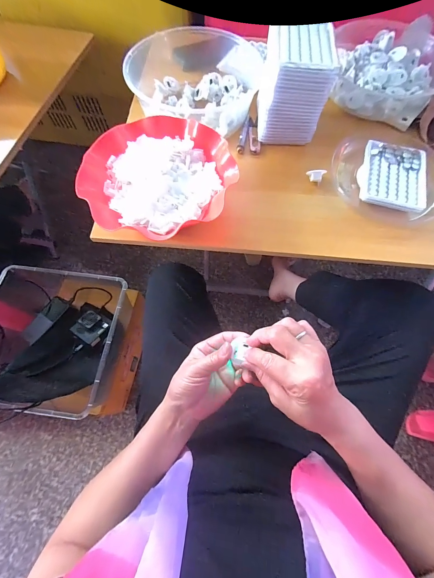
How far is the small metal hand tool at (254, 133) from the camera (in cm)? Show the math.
Edge pixels: (251, 117), (255, 155)
Actual span across the view ≈ 7.3 cm
Apparent span = √((255 - 251)² + (155 - 117)²) = 38 px
Focal length ≈ 260 px
Distance = focal length · actual span / apparent span = 260 · 7.3 / 38 = 49.9 cm
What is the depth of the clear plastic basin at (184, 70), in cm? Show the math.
Edge pixels: (122, 72), (262, 72)
Actual span across the view ≈ 27.3 cm
Apparent span = 262 - 122 = 140 px
Distance = focal length · actual span / apparent span = 260 · 27.3 / 140 = 50.7 cm
